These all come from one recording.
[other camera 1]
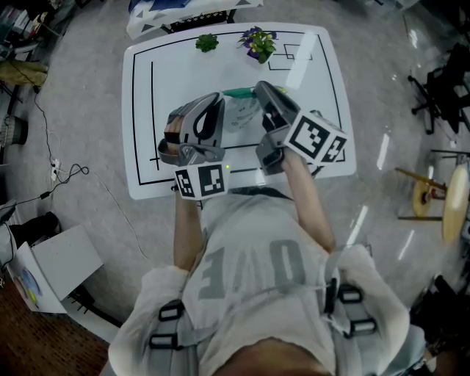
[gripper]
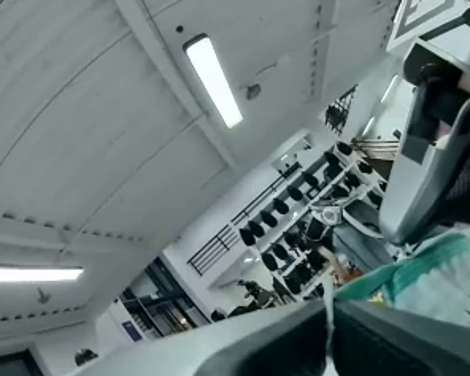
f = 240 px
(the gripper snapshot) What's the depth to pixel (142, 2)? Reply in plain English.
Approximately 1.42 m.

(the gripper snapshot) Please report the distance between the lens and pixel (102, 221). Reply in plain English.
Maybe 2.88 m.

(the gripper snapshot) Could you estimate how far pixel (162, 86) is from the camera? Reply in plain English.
I'd estimate 2.09 m.

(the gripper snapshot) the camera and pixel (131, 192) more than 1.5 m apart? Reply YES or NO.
YES

